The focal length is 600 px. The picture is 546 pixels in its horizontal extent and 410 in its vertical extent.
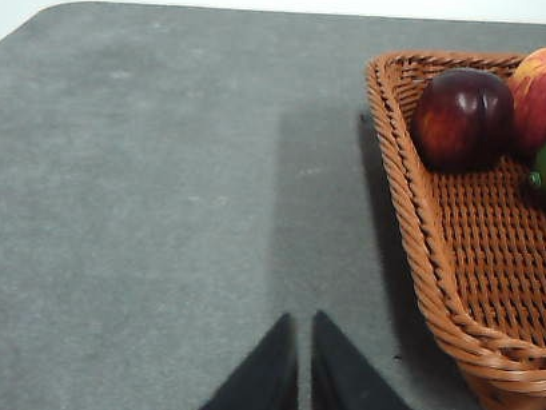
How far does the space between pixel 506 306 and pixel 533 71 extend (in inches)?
6.52

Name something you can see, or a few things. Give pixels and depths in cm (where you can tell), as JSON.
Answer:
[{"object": "basket", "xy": [443, 253]}, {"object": "dark plum", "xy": [462, 118], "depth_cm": 35.8}]

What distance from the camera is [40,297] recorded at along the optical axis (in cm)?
30.1

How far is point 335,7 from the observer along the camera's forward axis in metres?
0.699

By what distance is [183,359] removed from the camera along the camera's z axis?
0.269 metres

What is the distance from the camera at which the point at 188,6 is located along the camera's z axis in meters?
0.705

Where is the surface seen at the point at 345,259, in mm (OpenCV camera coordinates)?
(39, 30, 327)

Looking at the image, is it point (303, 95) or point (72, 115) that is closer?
point (72, 115)

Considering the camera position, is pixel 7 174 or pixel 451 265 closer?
pixel 451 265

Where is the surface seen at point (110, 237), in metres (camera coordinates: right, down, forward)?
(-0.090, 0.018, 0.341)

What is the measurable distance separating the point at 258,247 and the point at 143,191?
0.296 feet

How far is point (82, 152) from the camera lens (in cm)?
41.8

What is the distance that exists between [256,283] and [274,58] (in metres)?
0.323

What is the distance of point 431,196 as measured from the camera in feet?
1.202

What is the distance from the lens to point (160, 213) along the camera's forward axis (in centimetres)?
36.0

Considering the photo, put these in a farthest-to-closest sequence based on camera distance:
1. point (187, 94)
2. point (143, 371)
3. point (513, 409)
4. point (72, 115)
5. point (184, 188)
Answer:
point (187, 94)
point (72, 115)
point (184, 188)
point (143, 371)
point (513, 409)

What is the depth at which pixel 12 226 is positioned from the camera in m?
0.348

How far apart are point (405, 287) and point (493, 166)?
132mm
